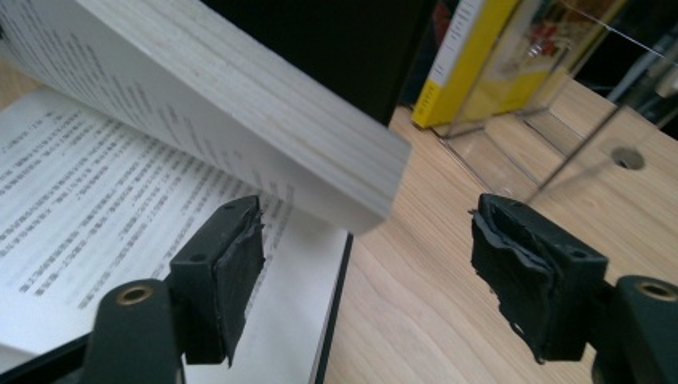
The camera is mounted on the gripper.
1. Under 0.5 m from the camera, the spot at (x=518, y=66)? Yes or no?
yes
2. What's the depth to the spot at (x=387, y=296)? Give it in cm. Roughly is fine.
19
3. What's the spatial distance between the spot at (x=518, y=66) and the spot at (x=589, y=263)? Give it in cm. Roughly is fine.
23
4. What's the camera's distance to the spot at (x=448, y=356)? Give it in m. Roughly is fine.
0.17
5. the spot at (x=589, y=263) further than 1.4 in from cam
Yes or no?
yes
